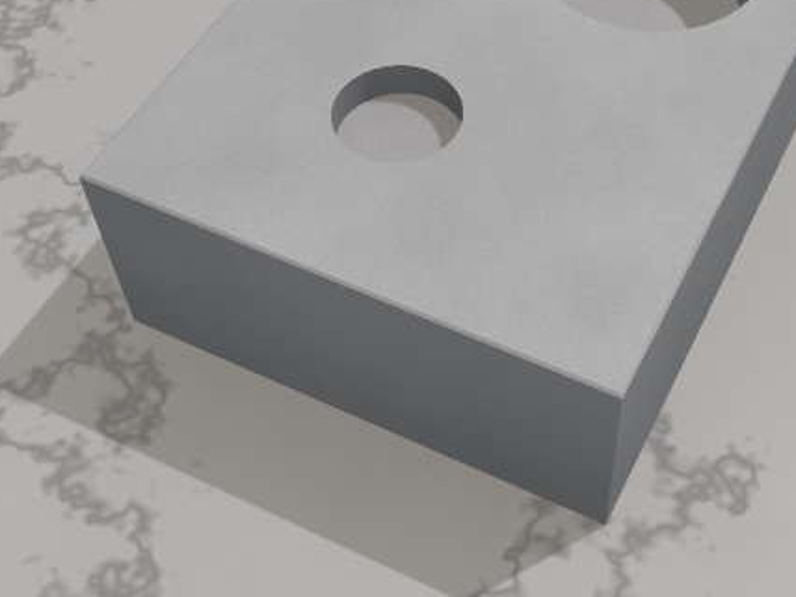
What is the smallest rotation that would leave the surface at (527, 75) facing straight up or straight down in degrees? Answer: 0
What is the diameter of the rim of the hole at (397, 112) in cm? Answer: 2.2
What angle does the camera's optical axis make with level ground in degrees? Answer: 55
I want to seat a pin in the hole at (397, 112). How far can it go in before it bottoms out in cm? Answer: 0.7
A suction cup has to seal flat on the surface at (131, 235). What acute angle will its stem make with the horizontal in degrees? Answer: 0
